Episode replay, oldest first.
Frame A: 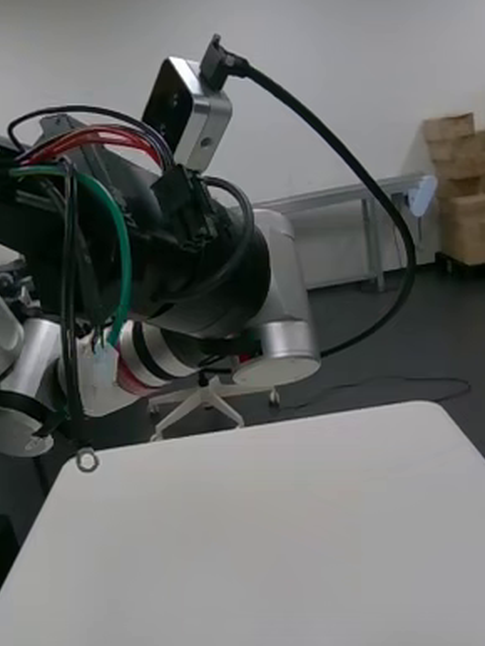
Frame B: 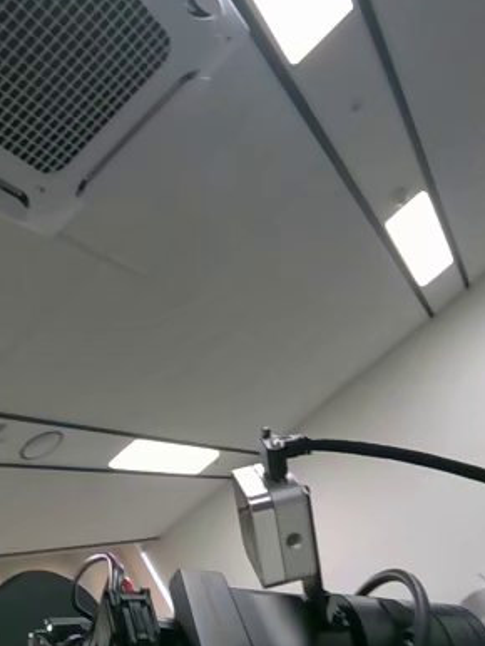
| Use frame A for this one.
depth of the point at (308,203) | 520.7 centimeters |
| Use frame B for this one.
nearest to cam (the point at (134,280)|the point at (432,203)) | the point at (134,280) |
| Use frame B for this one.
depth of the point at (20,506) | 362.2 centimeters |
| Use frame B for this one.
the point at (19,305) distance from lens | 233.7 centimeters |
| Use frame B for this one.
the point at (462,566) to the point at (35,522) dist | 300.8 centimeters |
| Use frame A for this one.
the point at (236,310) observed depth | 41.6 centimeters |
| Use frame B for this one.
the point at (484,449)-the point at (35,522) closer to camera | the point at (35,522) |
